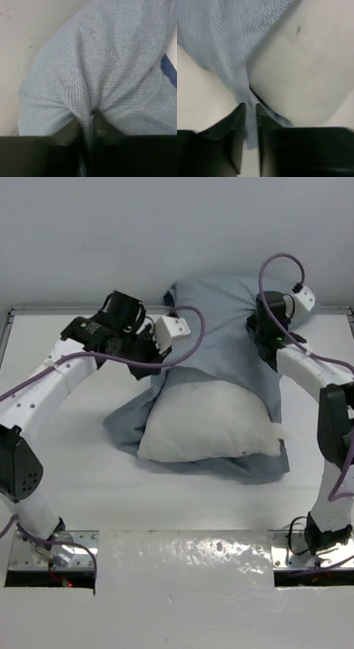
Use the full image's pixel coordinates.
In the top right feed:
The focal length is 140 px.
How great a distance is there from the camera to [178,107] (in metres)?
0.246

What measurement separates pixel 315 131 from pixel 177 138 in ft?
0.108

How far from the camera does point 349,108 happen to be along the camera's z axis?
359 mm

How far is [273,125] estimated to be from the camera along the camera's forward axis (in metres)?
0.088

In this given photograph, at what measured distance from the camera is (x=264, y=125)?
0.087 metres

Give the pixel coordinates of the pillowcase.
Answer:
(225,41)

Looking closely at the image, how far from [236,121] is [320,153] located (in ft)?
0.229

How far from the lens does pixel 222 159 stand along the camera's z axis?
59 millimetres

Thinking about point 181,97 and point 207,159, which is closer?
point 207,159

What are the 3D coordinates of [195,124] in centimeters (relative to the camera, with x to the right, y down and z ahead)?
(-13.2, 6.8, 25.9)

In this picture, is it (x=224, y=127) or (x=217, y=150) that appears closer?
(x=217, y=150)

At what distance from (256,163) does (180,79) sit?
10.35 inches

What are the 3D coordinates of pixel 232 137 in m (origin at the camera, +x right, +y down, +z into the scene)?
(-0.017, 0.026, 0.075)

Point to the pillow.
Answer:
[309, 66]

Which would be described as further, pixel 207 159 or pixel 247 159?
pixel 247 159

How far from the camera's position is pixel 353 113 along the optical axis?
361 millimetres

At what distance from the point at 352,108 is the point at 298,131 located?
38.4 centimetres

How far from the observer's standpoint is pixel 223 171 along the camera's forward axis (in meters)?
0.066

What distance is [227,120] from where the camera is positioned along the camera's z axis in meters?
0.096
